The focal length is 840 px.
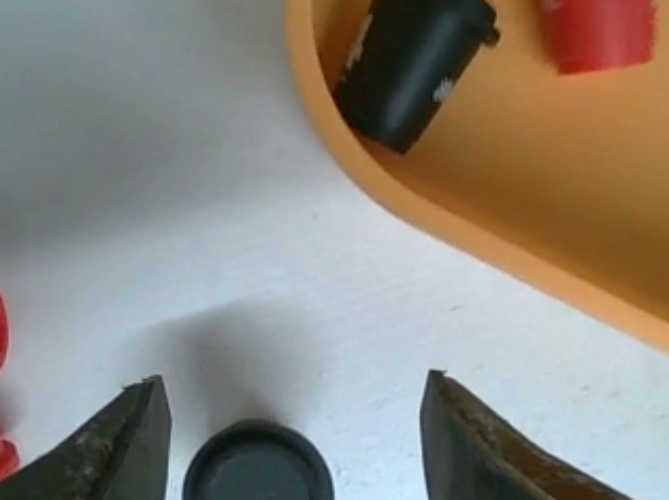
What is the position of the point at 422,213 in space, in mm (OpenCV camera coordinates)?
(18, -7, 174)

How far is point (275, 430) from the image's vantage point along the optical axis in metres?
0.199

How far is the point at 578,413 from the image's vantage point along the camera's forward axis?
24.6 cm

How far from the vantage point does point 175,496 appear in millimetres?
232

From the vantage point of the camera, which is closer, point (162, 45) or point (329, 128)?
point (329, 128)

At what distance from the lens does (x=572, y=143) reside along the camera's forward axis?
0.795 ft

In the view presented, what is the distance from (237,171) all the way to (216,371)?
5.7 cm

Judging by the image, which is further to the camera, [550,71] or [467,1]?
[550,71]

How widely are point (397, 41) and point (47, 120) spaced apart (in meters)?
0.098

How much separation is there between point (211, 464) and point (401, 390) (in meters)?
0.066

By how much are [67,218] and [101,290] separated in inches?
0.88

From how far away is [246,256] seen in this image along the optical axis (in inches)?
9.22

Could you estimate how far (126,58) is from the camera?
23.0cm

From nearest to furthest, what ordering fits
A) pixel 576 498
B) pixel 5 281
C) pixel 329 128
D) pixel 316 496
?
pixel 576 498, pixel 329 128, pixel 316 496, pixel 5 281

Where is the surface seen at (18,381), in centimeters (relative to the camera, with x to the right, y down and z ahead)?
(-8.9, 3.7, 22.7)

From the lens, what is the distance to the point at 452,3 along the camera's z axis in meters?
0.208

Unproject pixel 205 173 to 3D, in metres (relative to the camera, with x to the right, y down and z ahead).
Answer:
(-0.036, -0.021, 0.233)

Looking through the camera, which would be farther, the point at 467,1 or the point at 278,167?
the point at 278,167

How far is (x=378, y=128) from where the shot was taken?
0.704 ft

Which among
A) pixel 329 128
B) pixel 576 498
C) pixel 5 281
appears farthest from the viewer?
pixel 5 281

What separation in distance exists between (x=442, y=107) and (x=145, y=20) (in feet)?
0.282

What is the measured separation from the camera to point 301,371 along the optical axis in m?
0.236

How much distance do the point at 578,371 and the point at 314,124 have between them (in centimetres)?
12.0
